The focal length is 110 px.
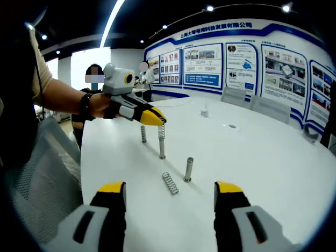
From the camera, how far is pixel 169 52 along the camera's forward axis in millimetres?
3002

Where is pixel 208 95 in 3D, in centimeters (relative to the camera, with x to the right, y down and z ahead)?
(92.2, -69.9, 243.1)

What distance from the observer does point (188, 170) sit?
0.200 metres

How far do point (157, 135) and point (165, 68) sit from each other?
356.9cm

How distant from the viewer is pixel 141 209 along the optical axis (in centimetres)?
15.1

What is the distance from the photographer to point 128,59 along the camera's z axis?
399.0 cm

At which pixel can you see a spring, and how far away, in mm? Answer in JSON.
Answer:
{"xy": [143, 134], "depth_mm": 346}

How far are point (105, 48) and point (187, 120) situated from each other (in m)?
4.767

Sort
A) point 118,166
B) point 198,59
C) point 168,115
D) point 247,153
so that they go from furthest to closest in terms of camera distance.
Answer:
point 198,59 > point 168,115 > point 247,153 > point 118,166

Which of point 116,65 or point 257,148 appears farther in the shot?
point 116,65

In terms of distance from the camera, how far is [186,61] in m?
2.591

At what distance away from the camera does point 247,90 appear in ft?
5.318

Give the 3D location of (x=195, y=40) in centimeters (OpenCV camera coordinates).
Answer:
(66.4, -210.5, 213.4)

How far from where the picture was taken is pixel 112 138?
0.380m

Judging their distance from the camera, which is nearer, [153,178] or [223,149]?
[153,178]

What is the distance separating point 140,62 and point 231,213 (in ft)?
17.374

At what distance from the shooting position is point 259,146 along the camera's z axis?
12.22 inches

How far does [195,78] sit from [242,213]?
2871 mm
